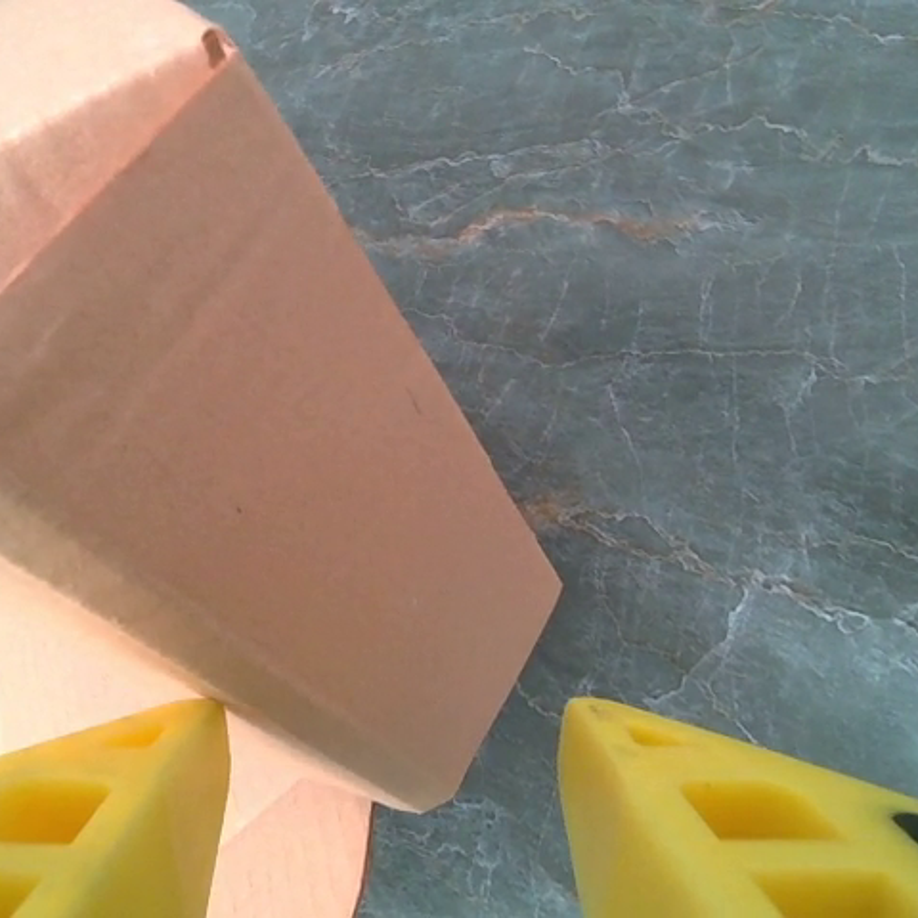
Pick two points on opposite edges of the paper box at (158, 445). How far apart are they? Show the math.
True size ≈ 5.0 cm
Edge pixels: (80, 603), (304, 157)
Size in the image = √((304 − 80)² + (603 − 157)²) = 499 px
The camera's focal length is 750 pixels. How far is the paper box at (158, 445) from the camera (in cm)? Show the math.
Depth = focal length × true size / size in the image = 750 × 5.0 / 499 = 7.5 cm
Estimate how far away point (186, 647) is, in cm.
8.3
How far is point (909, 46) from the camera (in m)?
0.220
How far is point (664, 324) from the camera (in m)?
0.228
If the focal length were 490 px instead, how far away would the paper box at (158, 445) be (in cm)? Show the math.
Depth = focal length × true size / size in the image = 490 × 5.0 / 499 = 4.9 cm
